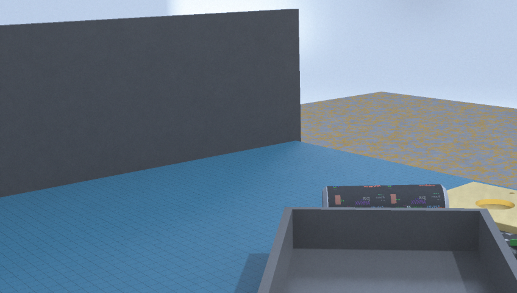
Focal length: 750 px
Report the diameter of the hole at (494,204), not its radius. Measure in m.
Approximately 0.05 meters
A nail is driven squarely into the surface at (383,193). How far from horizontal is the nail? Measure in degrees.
Approximately 57°
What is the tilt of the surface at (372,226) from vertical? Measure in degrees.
Approximately 0°
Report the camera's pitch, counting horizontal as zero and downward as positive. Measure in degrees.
Approximately 12°
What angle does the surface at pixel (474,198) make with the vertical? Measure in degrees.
Approximately 89°
